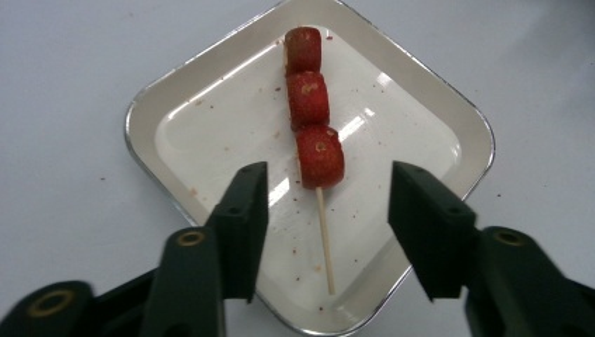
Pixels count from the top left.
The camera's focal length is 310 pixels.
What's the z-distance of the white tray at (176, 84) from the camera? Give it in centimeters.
It's roughly 16.0 cm from the lens.
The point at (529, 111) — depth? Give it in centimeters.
19.5 cm, roughly.
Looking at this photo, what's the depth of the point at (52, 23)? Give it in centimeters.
Somewhere near 18.3 cm.
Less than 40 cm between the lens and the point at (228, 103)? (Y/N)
Y
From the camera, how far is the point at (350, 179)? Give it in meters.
The camera is 0.162 m from the point at (350, 179).
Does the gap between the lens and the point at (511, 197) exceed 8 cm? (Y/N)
Y
